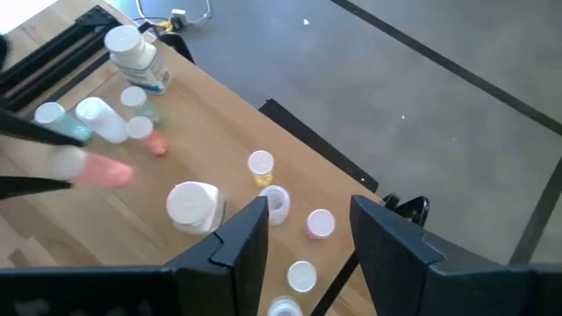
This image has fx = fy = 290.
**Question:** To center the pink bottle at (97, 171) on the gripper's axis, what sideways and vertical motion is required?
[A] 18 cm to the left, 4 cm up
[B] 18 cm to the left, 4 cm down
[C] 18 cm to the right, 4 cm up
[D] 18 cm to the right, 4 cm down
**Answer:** B

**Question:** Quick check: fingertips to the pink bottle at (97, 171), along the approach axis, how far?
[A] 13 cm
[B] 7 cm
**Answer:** A

